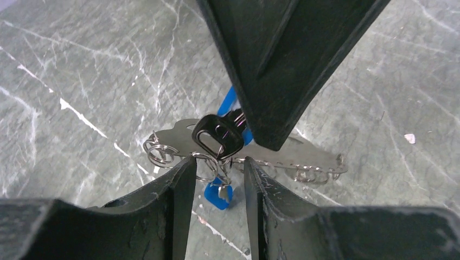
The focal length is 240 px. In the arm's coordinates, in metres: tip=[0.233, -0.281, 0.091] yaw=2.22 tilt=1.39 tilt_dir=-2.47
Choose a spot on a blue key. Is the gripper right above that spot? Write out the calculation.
Blue key: at (213, 196)
Going straight down, the gripper lands at: (219, 158)
Error right in the image ≈ -0.014 m
Error up in the image ≈ -0.012 m
Image right, in the arm's axes = (cos(yaw), sin(yaw)) = (cos(2.22), sin(2.22)) = (-0.605, 0.797)
Image up, in the arm's axes = (-sin(yaw), cos(yaw)) = (-0.797, -0.605)
Move = error right × image right + error up × image up = -0.014 × (-0.605, 0.797) + (-0.012) × (-0.797, -0.605) = (0.018, -0.004) m
Goal = tip + move = (0.233, -0.281) + (0.018, -0.004) = (0.251, -0.285) m
Distance to move = √(0.018² + (-0.004)²) = 0.018 m
Lined up (within 0.02 m)? 0.018 < 0.02, so yes
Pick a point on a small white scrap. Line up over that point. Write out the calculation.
Small white scrap: at (409, 136)
Going straight down, the gripper lands at: (219, 158)
Error right in the image ≈ 0.163 m
Error up in the image ≈ 0.044 m
Image right, in the arm's axes = (cos(yaw), sin(yaw)) = (cos(2.22), sin(2.22)) = (-0.605, 0.797)
Image up, in the arm's axes = (-sin(yaw), cos(yaw)) = (-0.797, -0.605)
Move = error right × image right + error up × image up = 0.163 × (-0.605, 0.797) + 0.044 × (-0.797, -0.605) = (-0.134, 0.103) m
Goal = tip + move = (0.233, -0.281) + (-0.134, 0.103) = (0.099, -0.178) m
Distance to move = √((-0.134)² + 0.103²) = 0.169 m
Lined up before the move (within 0.02 m)? 0.169 ≥ 0.02, so no
